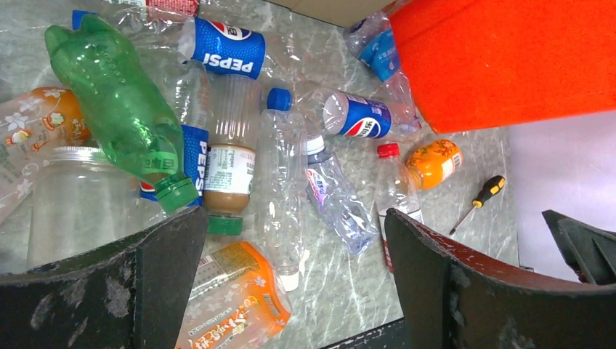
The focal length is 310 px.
Sweeping your gaze from the left side of the picture, which of the crushed orange-wrapped bottle at (232, 299) or the green bottle at (116, 102) would you notice later? the crushed orange-wrapped bottle
Which side of the gripper, right or left, faces away from the green bottle at (116, 102) in the camera image? right
If objects were handed over in order from the top of the image to the bottom, which of the green bottle at (116, 102) or the crushed orange-wrapped bottle at (232, 299) would be handed over last? the crushed orange-wrapped bottle
